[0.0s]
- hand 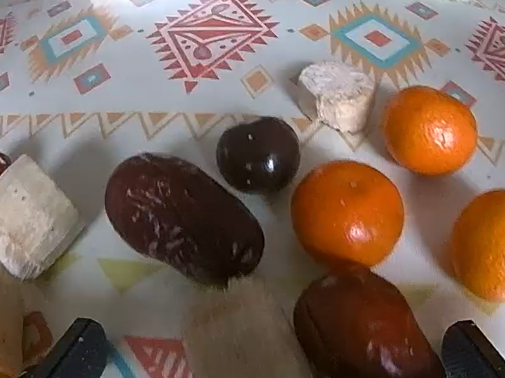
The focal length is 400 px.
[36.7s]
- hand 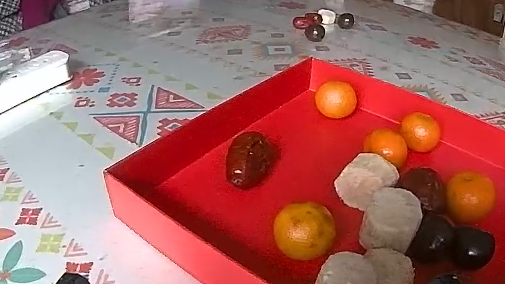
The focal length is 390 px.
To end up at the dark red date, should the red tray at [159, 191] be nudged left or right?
Right
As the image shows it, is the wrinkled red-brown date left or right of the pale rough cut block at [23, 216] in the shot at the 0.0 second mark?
Right
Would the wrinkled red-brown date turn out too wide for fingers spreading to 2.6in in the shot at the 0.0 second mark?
No
